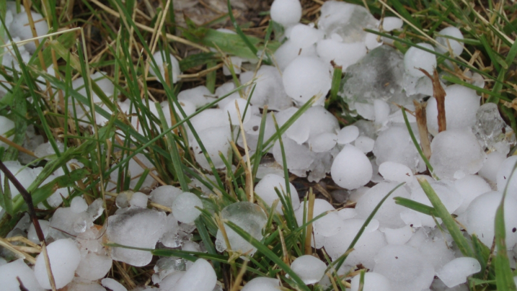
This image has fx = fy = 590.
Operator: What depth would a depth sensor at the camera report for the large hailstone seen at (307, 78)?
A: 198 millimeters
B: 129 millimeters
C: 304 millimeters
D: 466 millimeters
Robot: A
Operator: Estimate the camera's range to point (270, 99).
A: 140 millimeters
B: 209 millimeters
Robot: B
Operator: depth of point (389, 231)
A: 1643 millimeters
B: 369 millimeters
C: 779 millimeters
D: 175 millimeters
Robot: D
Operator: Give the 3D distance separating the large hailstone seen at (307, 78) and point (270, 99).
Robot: 17 millimeters
